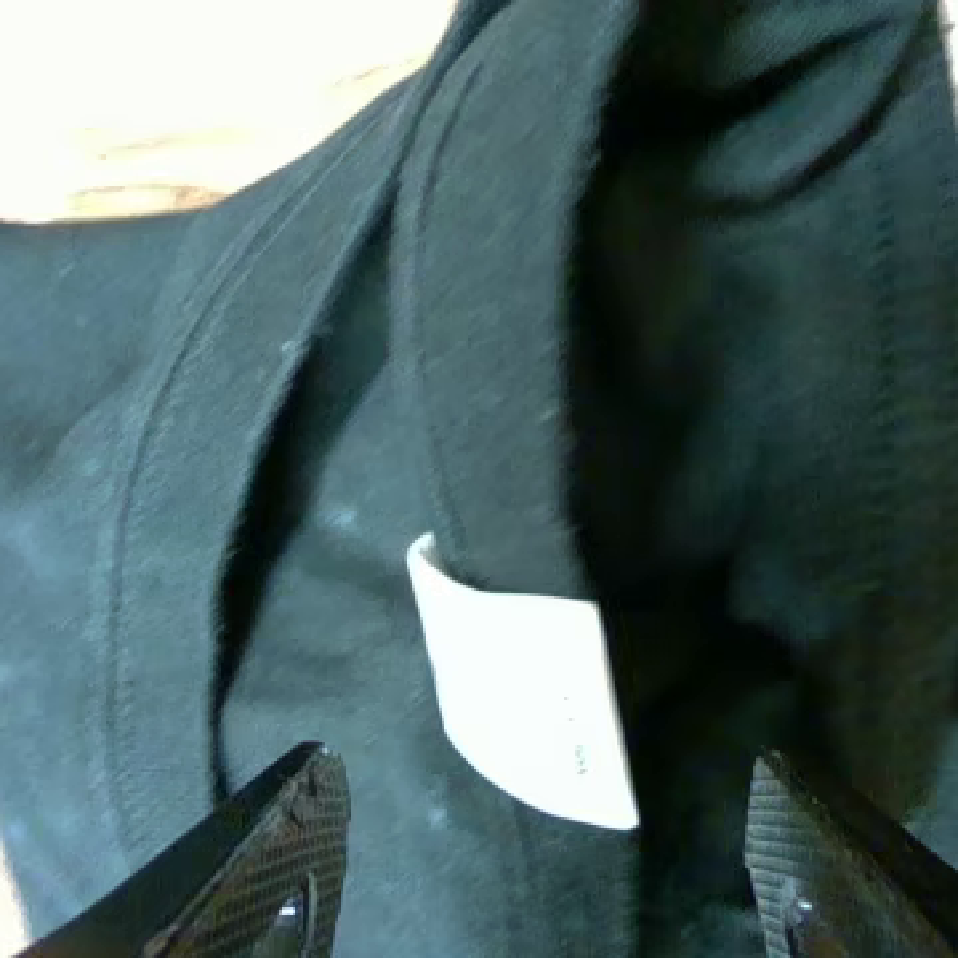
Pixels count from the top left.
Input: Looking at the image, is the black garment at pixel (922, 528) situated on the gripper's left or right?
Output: Right, as far as I can tell.
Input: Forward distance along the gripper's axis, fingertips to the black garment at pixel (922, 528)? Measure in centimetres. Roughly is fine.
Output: Roughly 3 centimetres.
